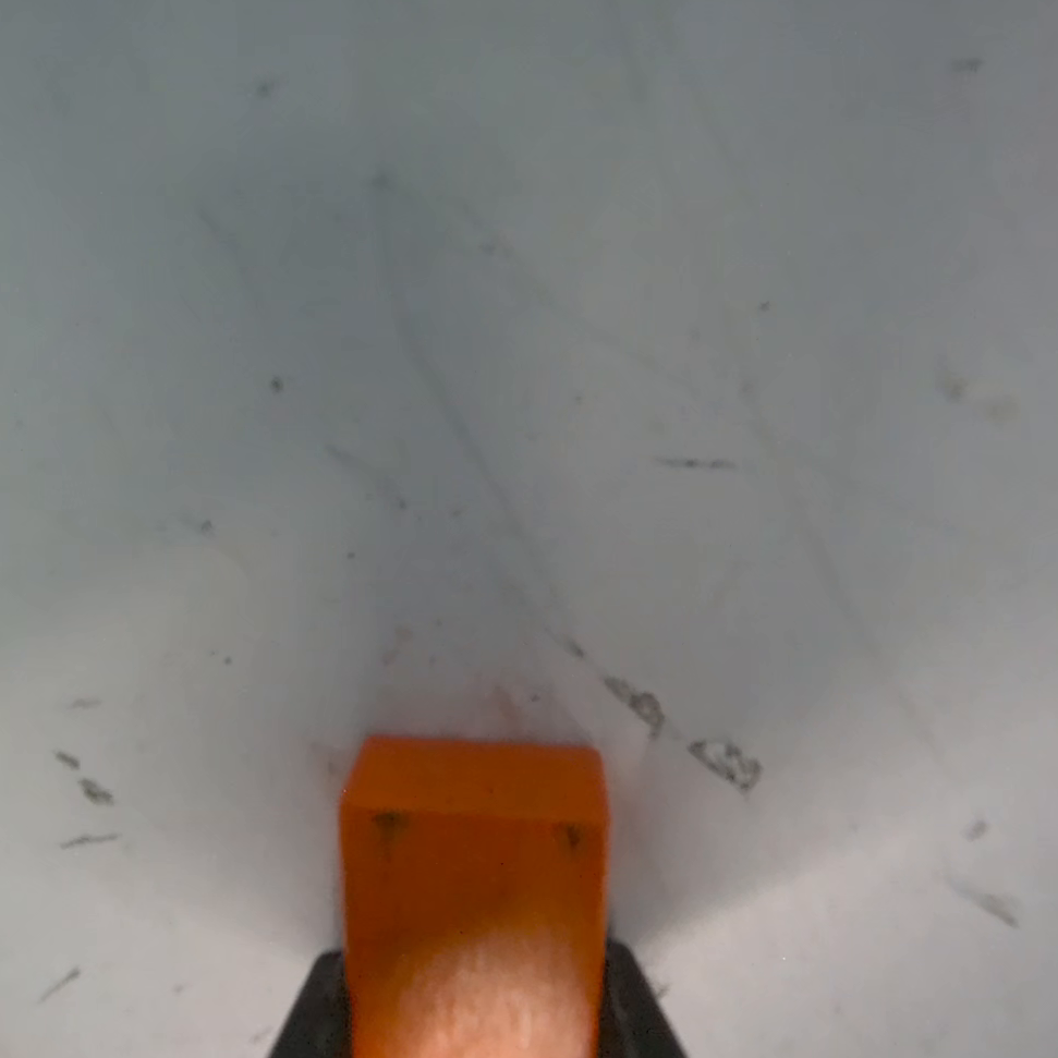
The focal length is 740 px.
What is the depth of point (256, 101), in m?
0.07
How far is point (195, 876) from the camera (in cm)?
10.0
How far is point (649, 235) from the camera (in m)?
0.07
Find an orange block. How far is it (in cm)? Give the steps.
Location: (471, 828)
Edges: (347, 963), (603, 963)
Size in the image = 603 − 347 = 256 px
Real size ≈ 2.7 cm
Distance from the camera = focal length × real size / size in the image = 740 × 2.7 / 256 = 7.8 cm
